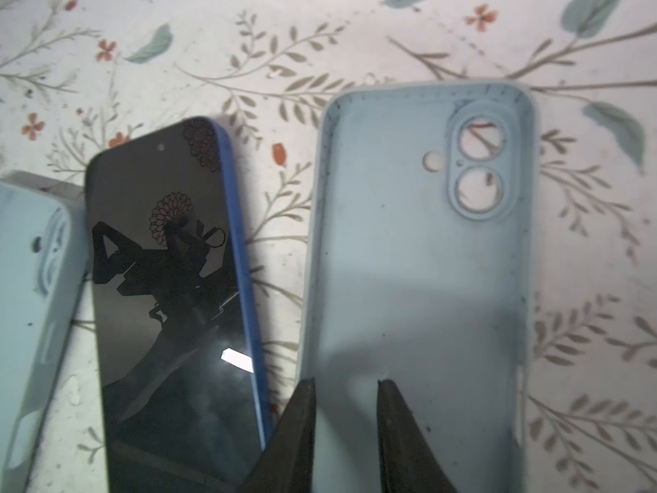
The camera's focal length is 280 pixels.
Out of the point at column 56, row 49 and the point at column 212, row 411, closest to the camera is the point at column 212, row 411.
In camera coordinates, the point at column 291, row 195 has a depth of 11.4cm.
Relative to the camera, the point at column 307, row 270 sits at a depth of 10.8cm.
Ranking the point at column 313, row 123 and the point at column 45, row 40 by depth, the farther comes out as the point at column 45, row 40.
